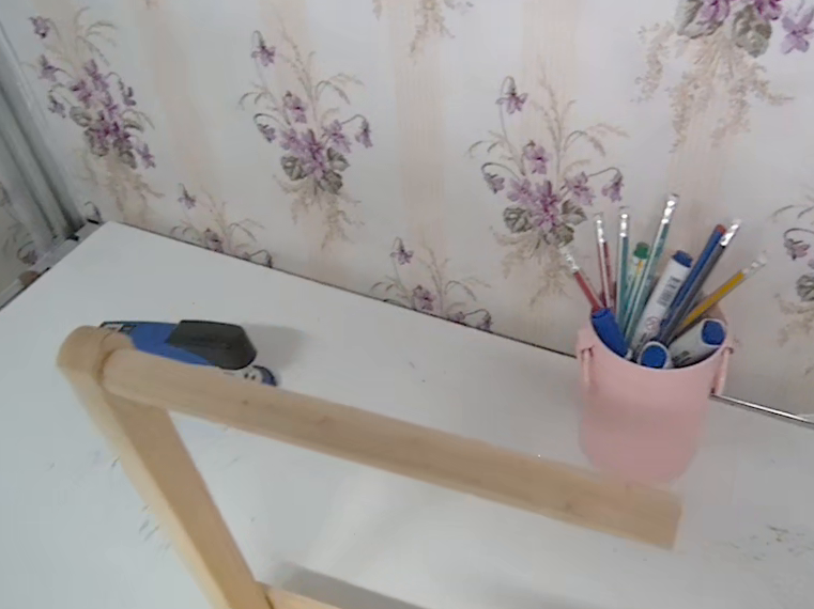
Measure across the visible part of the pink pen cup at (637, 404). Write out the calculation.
True span ≈ 8.5 cm
Edge pixels: (582, 403), (706, 407)
Apparent span = √((706 - 582)² + (407 - 403)²) = 124 px
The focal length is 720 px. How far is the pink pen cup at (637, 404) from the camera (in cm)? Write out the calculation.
Depth = focal length × true span / apparent span = 720 × 8.5 / 124 = 49.4 cm
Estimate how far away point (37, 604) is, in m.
0.48
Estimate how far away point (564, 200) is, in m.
0.56
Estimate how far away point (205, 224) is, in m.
0.72
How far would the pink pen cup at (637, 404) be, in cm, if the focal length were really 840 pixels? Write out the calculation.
Depth = focal length × true span / apparent span = 840 × 8.5 / 124 = 57.6 cm
